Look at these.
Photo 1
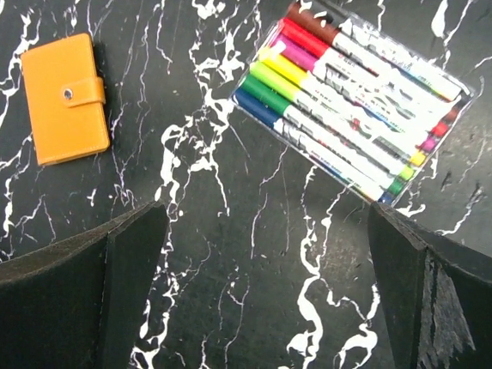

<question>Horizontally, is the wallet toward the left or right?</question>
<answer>left</answer>
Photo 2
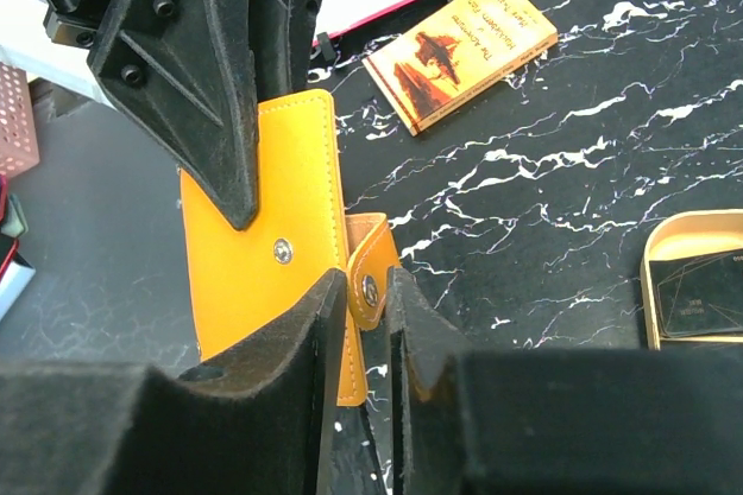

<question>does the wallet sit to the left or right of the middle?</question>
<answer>left</answer>
